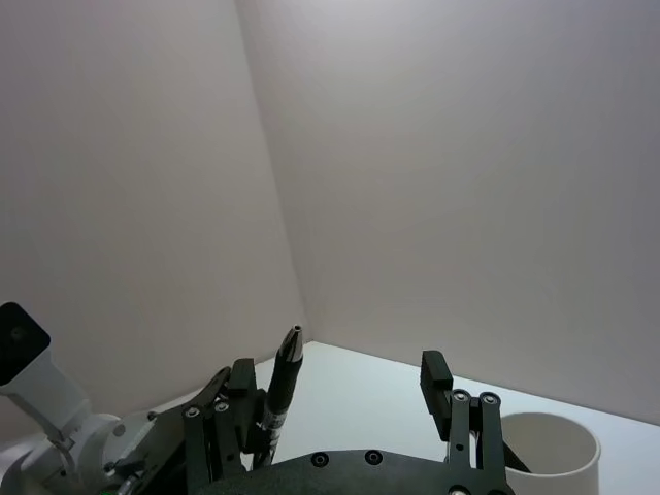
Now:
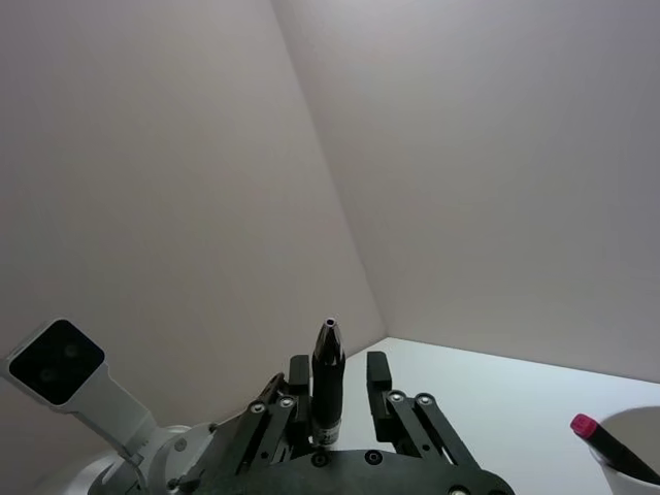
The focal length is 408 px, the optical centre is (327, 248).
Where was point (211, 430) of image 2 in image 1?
[150, 418]
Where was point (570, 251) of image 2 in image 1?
[483, 277]
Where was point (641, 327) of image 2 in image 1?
[531, 348]
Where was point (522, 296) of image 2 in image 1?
[439, 313]
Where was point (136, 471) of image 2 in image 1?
[64, 456]
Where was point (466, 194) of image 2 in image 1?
[401, 216]
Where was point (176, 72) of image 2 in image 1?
[131, 55]
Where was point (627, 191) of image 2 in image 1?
[532, 232]
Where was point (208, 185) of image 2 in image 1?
[152, 174]
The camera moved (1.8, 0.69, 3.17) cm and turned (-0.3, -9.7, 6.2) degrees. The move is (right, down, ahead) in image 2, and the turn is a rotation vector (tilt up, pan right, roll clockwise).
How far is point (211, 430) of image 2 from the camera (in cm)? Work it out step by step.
Match in image 1: (150, 418)
Lens distortion: small
Without the rotation = (150, 418) rotated by (0.3, 9.7, -6.2) degrees = (245, 420)
Parallax in x = 245 - 211 = 34 px
Pixels from centre = 245 - 327 = -82 px
Depth = (focal length · move right - pixels from centre · move ahead) / parallax = (408 · 1.8 - (-82) · 3.17) / 34 = (734.4 - (-259.94)) / 34 = 994.34 / 34 = 29.2 cm
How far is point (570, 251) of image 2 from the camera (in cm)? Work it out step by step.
Match in image 1: (483, 277)
Lens distortion: small
Without the rotation = (483, 277) rotated by (0.3, 9.7, -6.2) degrees = (571, 255)
Parallax in y = 255 - 251 = 4 px, too small to triangulate
Depth by eye ≈ 53.9 cm
